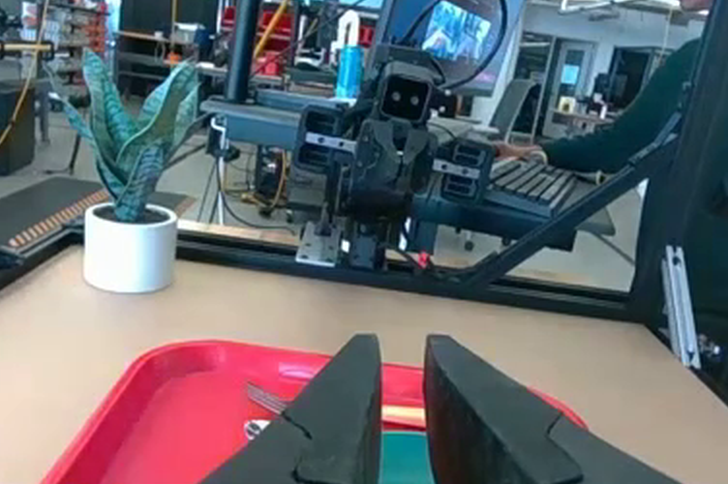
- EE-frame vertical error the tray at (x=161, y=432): 0.23 m down
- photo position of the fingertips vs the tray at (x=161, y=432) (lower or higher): higher
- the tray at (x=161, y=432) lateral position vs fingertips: 0.15 m to the left
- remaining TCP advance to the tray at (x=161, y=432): 0.29 m
